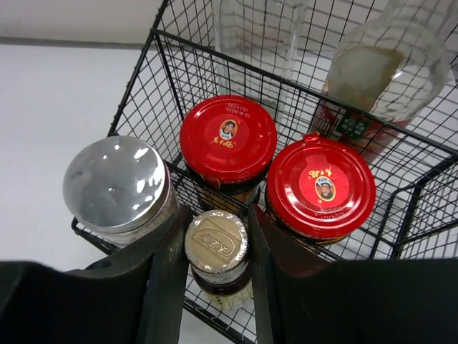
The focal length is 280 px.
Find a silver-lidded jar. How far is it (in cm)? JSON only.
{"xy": [119, 193], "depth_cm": 15.7}
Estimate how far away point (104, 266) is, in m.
0.072
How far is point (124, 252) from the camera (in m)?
0.086
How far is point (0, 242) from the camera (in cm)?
33.9
